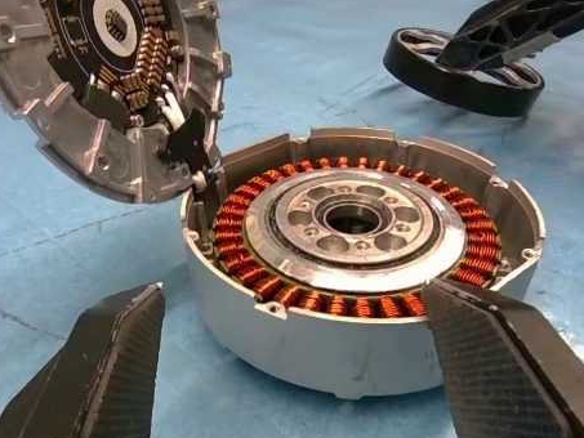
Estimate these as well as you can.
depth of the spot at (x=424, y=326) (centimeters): 11
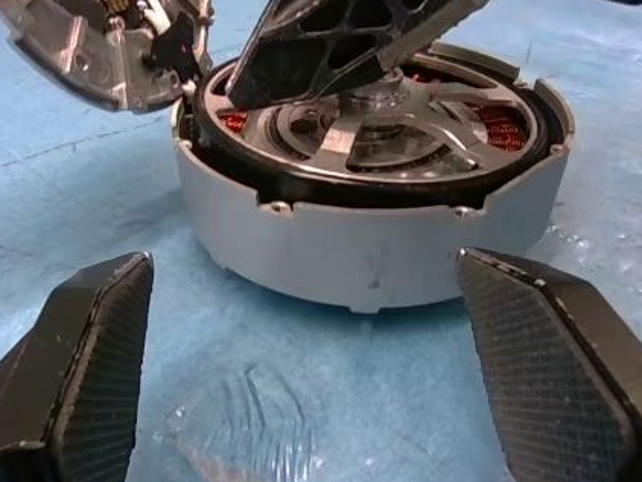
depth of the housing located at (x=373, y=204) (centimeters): 12
